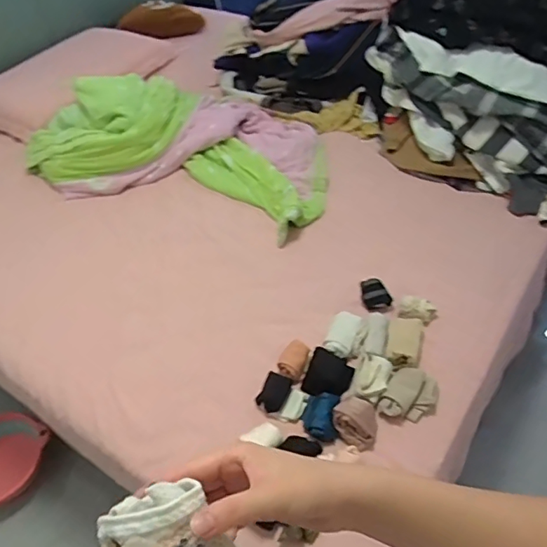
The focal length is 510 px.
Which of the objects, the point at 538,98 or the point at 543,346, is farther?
the point at 543,346

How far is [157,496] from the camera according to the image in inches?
11.86

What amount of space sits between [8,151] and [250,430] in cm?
132.8

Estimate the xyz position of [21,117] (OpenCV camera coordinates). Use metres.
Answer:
(-0.882, -0.546, 1.776)

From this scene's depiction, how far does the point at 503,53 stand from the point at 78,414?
1.24 metres

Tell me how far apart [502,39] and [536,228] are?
46.7 cm

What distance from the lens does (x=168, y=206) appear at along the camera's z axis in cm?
137.0

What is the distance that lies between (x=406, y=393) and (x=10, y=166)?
1.41 meters

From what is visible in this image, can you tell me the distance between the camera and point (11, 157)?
166.2 cm

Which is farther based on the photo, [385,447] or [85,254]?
[85,254]

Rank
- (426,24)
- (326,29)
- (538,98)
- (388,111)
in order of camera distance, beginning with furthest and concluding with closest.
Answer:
(326,29) → (388,111) → (426,24) → (538,98)

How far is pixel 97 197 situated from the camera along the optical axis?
58.08 inches

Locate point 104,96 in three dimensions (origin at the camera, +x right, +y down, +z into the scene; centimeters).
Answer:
(-48.2, -50.6, 144.9)

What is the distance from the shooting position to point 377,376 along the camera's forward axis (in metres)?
0.94

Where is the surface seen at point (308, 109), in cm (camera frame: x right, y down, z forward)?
(11.7, -53.9, 167.1)

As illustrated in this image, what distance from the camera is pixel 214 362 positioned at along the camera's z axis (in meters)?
1.04

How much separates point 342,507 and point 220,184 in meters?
1.21

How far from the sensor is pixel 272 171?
1381mm

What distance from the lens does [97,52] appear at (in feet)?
6.27

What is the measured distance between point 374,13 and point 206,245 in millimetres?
1026

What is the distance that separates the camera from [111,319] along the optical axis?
3.616 feet

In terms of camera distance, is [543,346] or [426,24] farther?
[543,346]

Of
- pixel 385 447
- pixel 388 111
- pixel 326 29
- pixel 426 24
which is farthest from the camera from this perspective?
pixel 326 29
